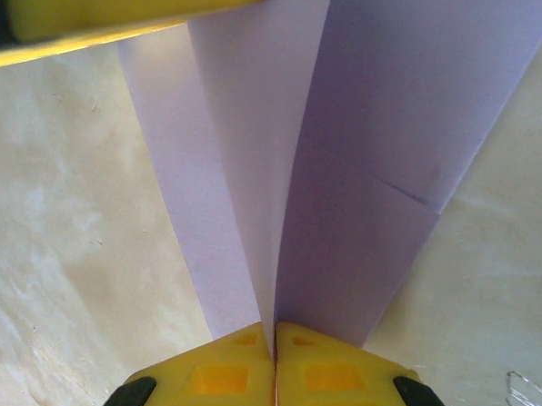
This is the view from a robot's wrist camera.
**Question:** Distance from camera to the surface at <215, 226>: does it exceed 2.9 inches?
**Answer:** Yes

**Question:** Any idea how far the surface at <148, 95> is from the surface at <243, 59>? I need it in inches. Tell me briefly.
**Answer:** Between the surface at <148, 95> and the surface at <243, 59>, the distance is 1.2 inches.

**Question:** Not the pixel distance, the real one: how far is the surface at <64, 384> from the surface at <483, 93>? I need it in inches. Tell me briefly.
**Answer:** The surface at <483, 93> lies at a distance from the surface at <64, 384> of about 7.1 inches.

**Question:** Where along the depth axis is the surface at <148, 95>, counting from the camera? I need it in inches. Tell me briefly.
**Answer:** The surface at <148, 95> has a depth from the camera of 3.9 inches.

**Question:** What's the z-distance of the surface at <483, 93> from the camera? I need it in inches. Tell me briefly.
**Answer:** Along the camera's viewing axis, the surface at <483, 93> is 2.5 inches out.

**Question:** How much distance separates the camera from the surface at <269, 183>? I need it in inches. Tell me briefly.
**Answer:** Along the camera's viewing axis, the surface at <269, 183> is 3.5 inches out.

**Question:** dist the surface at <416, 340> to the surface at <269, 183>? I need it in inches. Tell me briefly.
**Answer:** The Euclidean distance from the surface at <416, 340> to the surface at <269, 183> measures 1.9 inches.

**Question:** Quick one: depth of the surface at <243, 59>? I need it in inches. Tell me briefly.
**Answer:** The range from the camera to the surface at <243, 59> is 3.3 inches.

